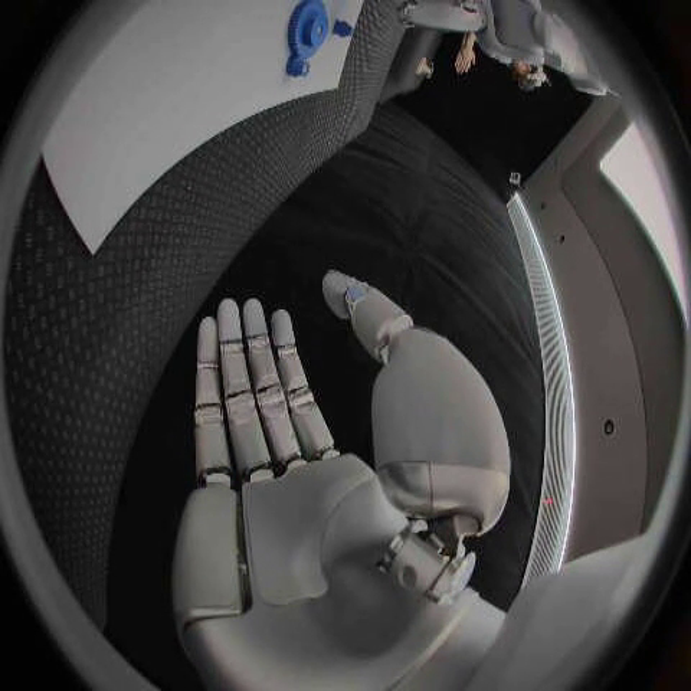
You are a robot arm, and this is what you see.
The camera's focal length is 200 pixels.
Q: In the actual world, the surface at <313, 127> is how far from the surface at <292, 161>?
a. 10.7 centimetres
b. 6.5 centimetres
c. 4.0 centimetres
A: b
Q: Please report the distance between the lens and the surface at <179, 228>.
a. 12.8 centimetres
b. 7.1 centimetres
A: a
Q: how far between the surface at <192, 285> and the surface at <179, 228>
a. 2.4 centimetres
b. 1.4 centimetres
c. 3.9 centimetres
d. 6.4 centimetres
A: d
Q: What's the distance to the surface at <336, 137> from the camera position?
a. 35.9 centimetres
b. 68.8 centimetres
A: a
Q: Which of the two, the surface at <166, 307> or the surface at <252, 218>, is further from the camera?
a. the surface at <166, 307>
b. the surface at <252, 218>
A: b
